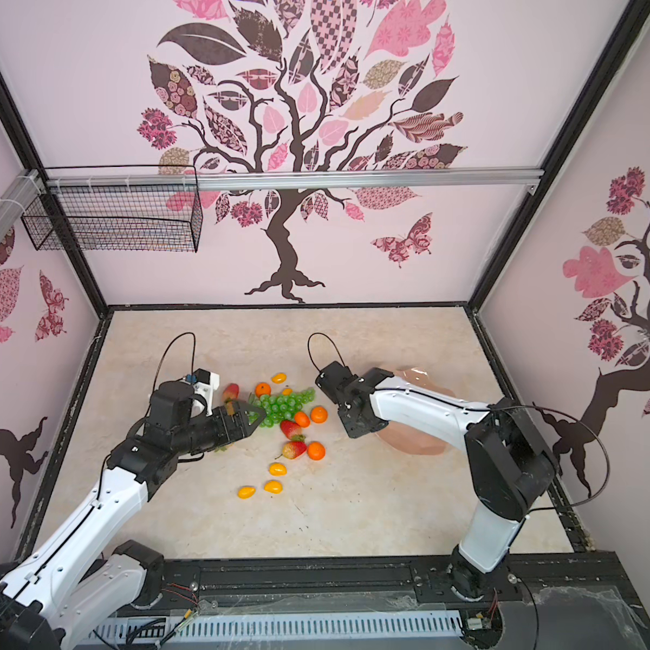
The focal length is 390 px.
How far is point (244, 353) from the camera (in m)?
1.125
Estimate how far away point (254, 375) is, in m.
1.072
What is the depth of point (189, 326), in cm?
120.2
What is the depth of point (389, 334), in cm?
117.8
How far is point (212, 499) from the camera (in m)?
0.870
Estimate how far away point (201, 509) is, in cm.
85.7
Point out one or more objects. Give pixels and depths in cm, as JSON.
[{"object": "black base frame rail", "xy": [560, 596], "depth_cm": 74.5}, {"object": "black wire basket", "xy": [95, 201], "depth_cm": 94.3}]
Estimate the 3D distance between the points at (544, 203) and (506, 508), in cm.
82.5
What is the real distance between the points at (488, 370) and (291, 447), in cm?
60.2
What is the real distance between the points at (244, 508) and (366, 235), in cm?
77.6
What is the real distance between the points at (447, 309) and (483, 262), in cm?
16.9
